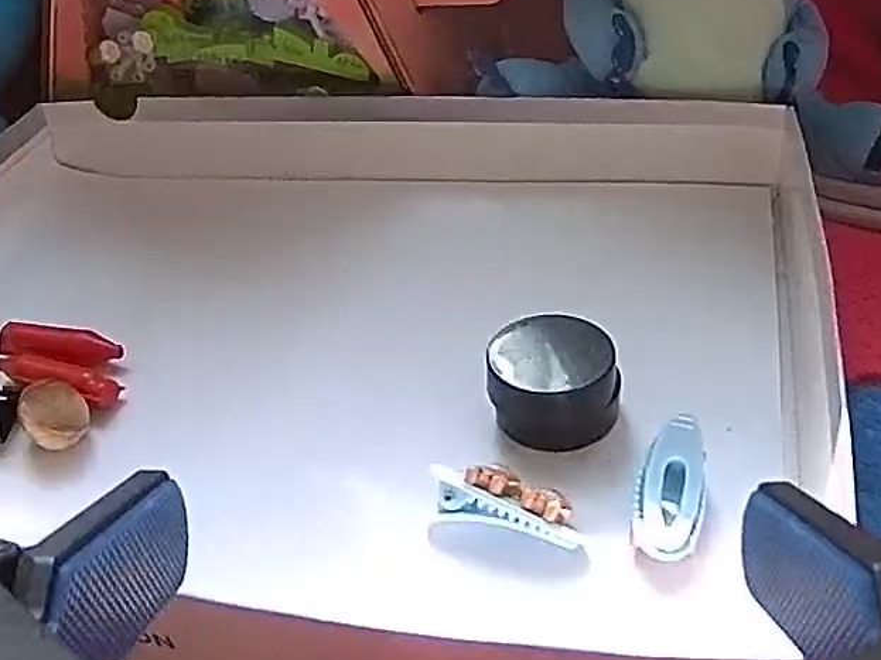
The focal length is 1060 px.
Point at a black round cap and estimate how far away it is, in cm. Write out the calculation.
Location: (552, 380)
Edge pixels: (553, 314), (553, 452)
Span in pixels = 452 - 314 = 138 px
True span ~ 3.7 cm
Distance from the camera = focal length * true span / span in pixels = 1060 * 3.7 / 138 = 28.4 cm
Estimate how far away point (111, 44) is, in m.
0.416
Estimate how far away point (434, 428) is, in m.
0.277
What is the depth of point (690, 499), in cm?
23.5
